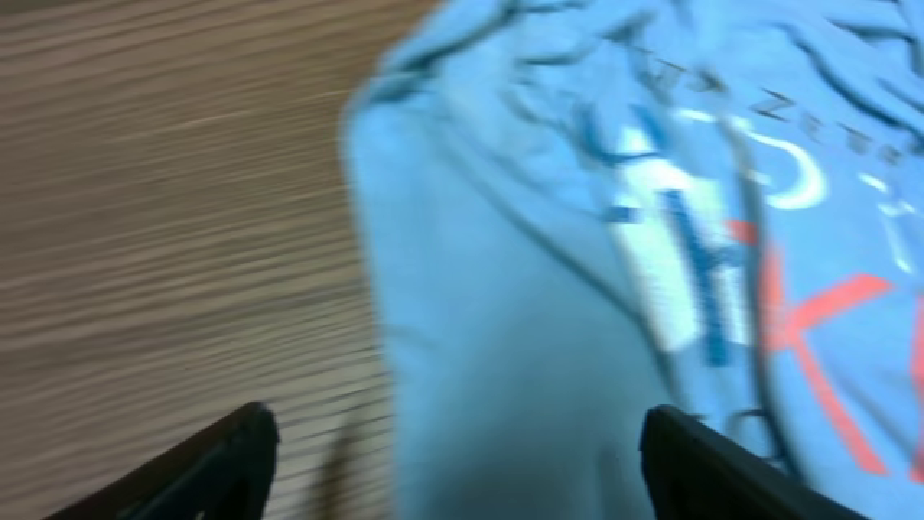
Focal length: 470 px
**Question:** How far is the shirt at pixel column 579, row 289 from my fingertips in mm?
**Answer:** 78

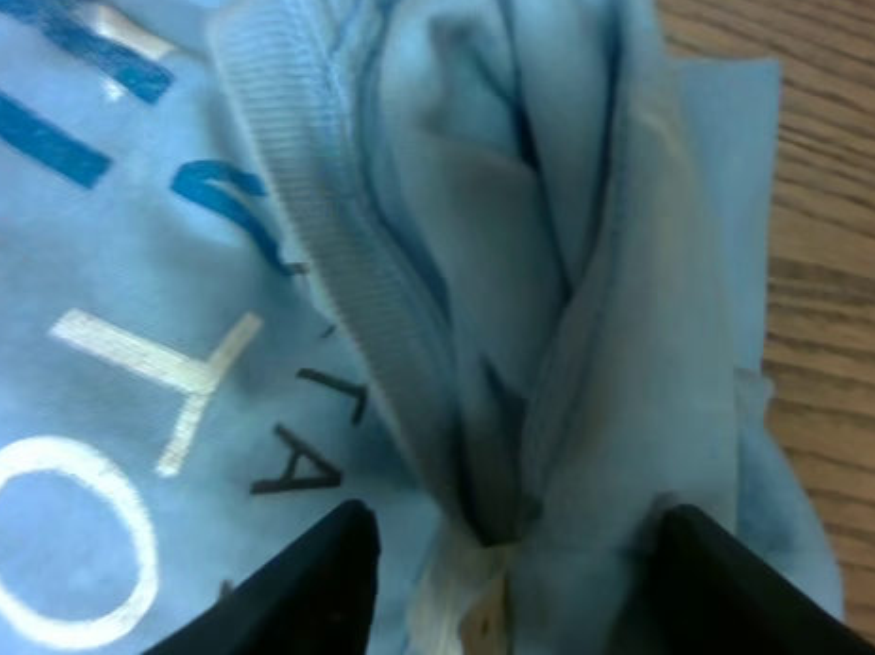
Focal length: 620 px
**Question:** How far is the blue shirt at pixel column 541, row 259 from my fingertips in mm?
**Answer:** 44

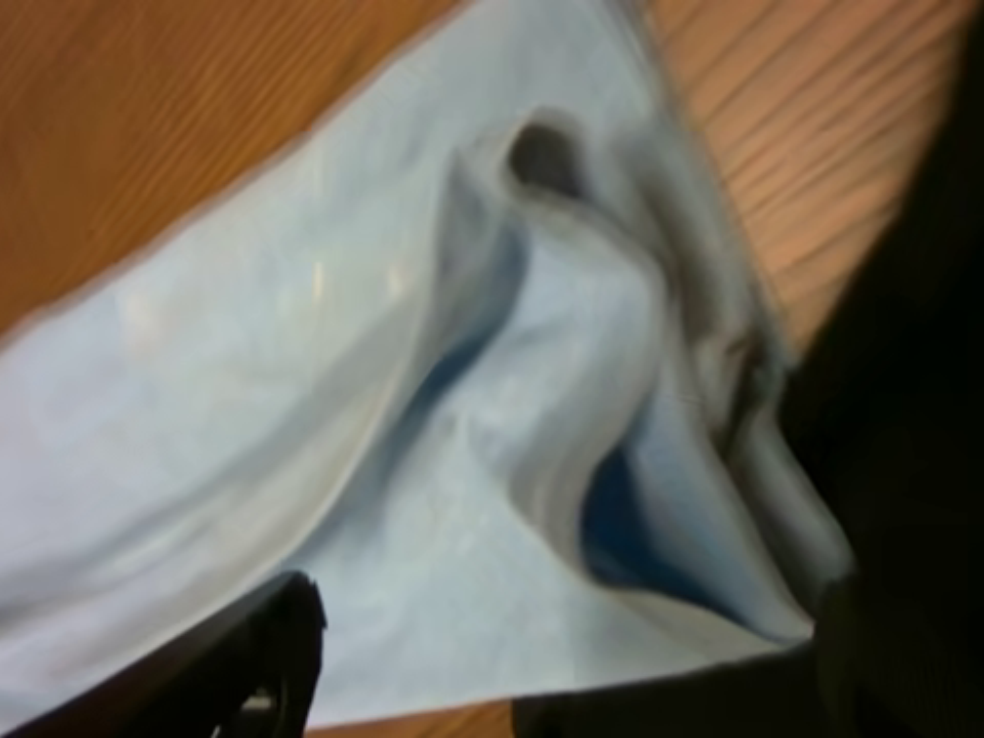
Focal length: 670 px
**Question:** How far is the shirt at pixel column 431, row 411 from my fingertips in mm?
**Answer:** 124

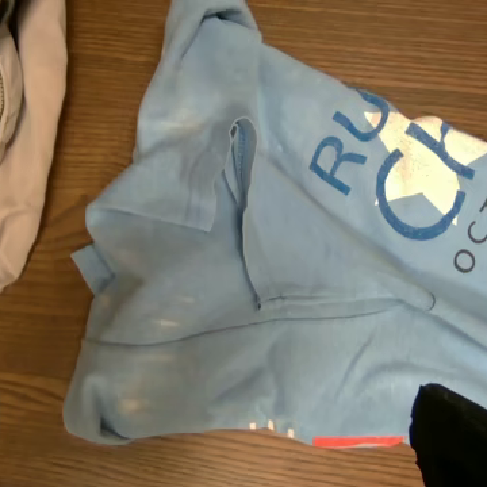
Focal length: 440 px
**Question:** How far is the T-shirt at pixel column 340, row 271 from my fingertips in mm?
**Answer:** 205

